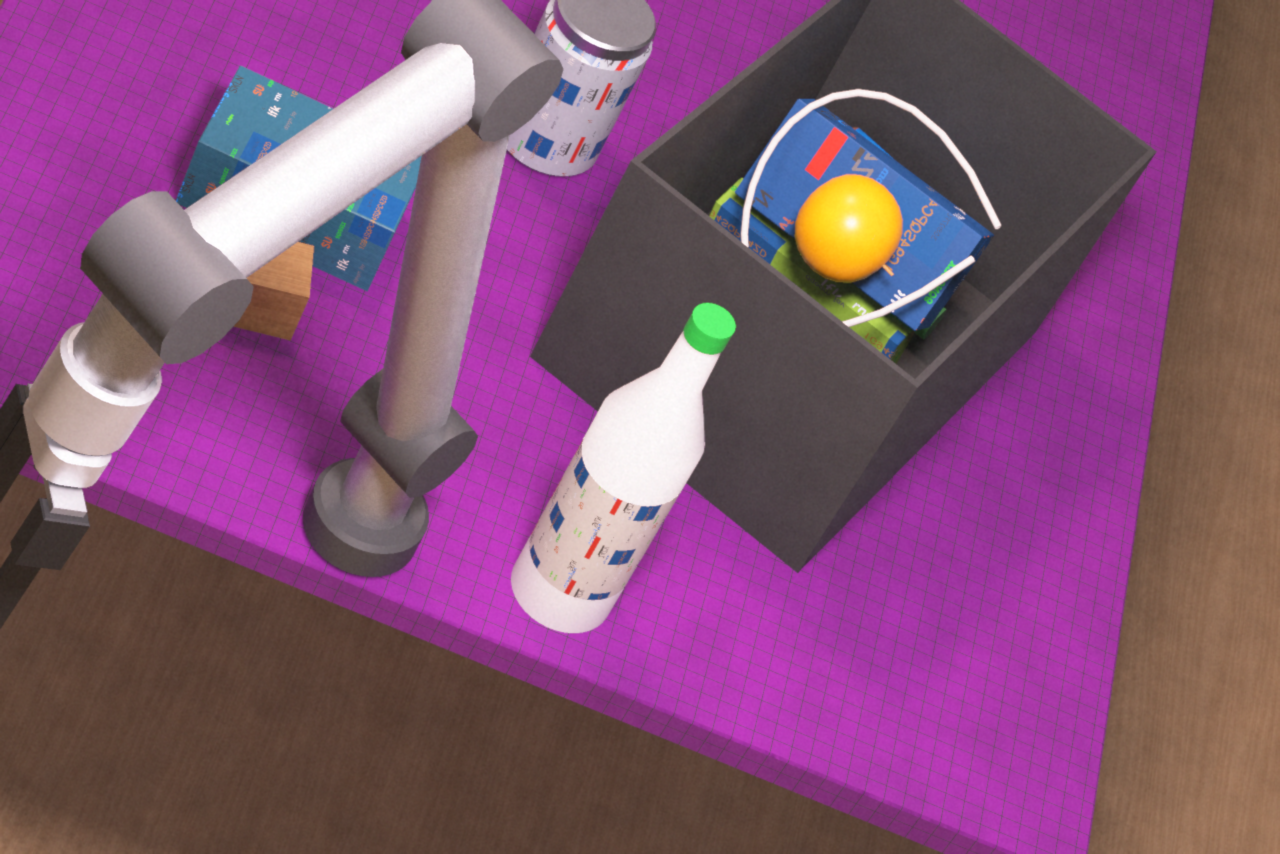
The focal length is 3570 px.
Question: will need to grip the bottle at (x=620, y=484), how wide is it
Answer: 0.07 meters

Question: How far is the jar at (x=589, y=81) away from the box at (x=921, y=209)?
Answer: 0.28 meters

